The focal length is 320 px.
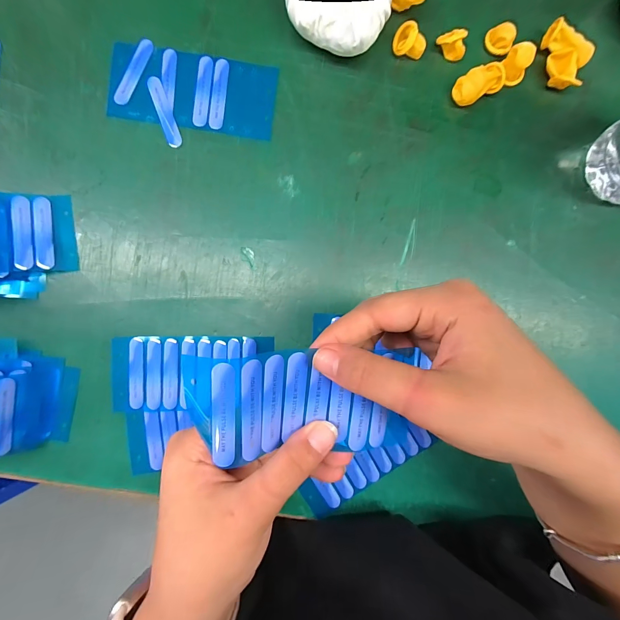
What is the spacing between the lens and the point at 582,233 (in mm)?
253

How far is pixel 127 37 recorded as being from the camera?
0.770 ft

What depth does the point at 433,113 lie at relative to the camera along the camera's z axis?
24.8cm

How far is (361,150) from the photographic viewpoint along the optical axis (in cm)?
24.5

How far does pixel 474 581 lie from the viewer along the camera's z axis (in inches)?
6.83

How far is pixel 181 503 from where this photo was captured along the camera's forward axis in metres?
0.15

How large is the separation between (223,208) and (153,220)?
0.05 metres

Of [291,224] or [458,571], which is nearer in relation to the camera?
[458,571]

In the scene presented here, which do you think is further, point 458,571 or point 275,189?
point 275,189

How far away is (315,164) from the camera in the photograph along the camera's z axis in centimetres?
24.3

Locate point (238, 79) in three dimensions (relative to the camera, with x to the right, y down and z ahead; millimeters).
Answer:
(-53, -173, 239)

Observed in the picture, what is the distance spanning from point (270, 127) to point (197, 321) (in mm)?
158

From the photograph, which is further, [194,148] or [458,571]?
[194,148]

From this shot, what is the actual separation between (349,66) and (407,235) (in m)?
0.14

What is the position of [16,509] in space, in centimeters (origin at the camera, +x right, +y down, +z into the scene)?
(-137.8, 93.6, 149.6)

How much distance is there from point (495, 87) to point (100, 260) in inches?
12.73

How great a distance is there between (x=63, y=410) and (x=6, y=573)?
2014 millimetres

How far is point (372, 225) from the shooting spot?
9.73 inches

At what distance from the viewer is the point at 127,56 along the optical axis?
0.23 meters

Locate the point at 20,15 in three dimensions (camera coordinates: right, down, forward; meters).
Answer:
(-0.211, -0.215, 0.232)

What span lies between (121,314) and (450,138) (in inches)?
11.22
